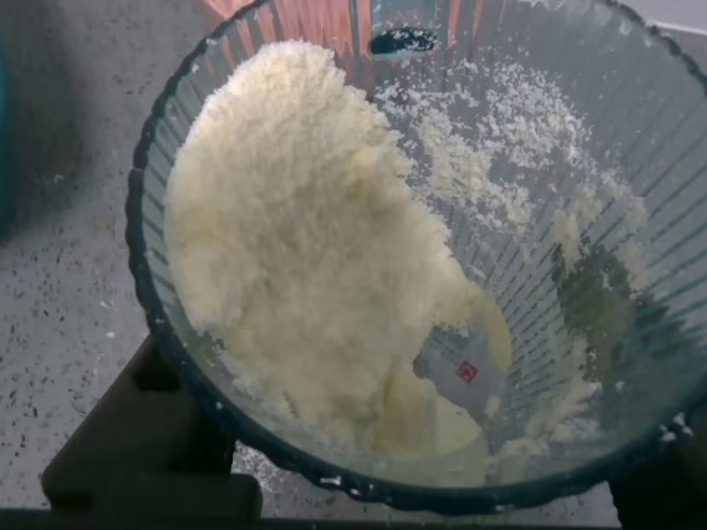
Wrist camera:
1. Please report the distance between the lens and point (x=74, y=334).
0.238 m.
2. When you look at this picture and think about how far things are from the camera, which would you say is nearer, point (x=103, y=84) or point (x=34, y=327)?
Point (x=34, y=327).
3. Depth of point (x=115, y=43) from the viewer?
0.310 m.
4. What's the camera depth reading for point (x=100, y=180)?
0.272 m.
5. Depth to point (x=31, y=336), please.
0.234 m.
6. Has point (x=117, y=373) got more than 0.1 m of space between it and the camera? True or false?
True.
